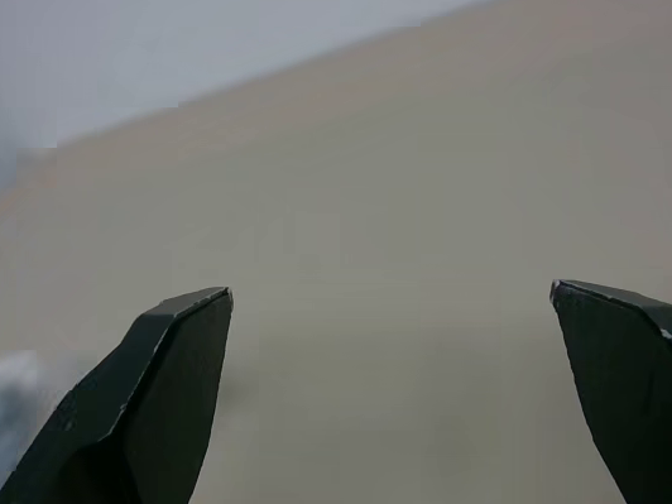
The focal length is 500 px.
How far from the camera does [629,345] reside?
0.077 meters

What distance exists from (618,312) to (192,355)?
0.069 metres

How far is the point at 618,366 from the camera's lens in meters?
0.080

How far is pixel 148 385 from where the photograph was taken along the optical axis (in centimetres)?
6.4

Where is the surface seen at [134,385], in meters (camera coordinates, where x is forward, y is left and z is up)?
(0.063, 0.025, -0.017)

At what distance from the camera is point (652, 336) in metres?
0.072

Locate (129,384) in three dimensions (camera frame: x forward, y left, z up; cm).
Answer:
(6.3, 2.6, -1.7)

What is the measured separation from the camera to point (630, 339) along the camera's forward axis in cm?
7.7

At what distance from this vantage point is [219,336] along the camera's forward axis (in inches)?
3.76

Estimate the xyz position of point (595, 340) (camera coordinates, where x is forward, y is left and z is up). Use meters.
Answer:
(0.088, -0.046, -0.016)

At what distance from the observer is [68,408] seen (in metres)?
0.061

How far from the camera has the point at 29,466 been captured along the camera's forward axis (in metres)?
0.056

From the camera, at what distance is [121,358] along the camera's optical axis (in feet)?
0.221
